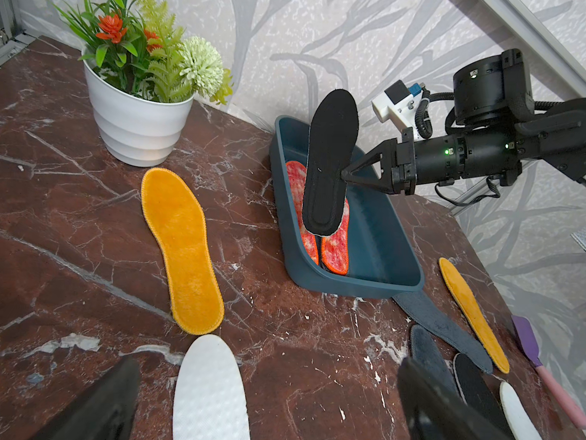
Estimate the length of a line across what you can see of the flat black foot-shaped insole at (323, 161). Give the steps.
Actual span ≈ 6.0 cm
Edge pixels: (308, 158), (348, 166)
Span in the image = √((348 - 308)² + (166 - 158)²) = 41 px
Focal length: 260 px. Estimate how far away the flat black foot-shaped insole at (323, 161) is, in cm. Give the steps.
Depth = focal length · actual span / span in the image = 260 · 6.0 / 41 = 38.0 cm
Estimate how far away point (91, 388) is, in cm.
7.8
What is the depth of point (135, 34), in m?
0.275
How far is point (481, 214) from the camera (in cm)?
80.7
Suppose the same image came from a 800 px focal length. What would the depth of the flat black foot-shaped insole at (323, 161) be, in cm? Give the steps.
Depth = focal length · actual span / span in the image = 800 · 6.0 / 41 = 117.1 cm
